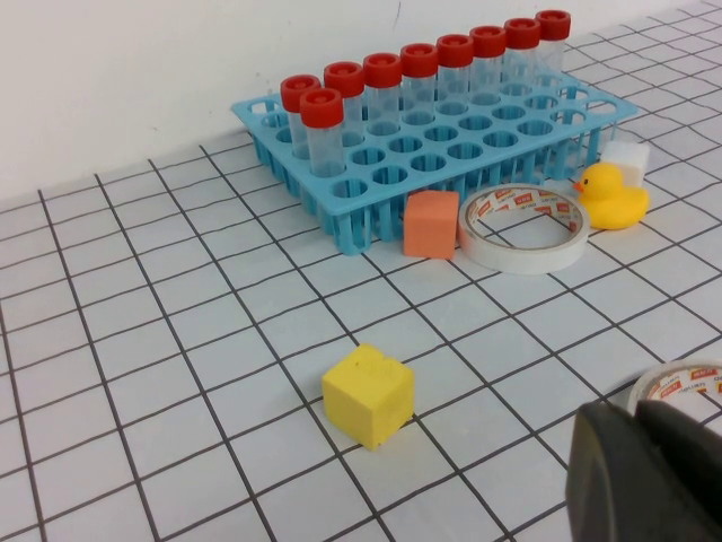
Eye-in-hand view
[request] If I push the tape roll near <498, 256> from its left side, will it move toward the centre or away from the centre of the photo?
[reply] away from the centre
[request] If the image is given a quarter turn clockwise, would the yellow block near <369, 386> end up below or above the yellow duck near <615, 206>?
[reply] above
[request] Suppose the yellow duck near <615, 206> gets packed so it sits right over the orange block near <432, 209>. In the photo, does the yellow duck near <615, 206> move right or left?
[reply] left
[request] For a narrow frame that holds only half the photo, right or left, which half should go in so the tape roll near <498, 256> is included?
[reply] right
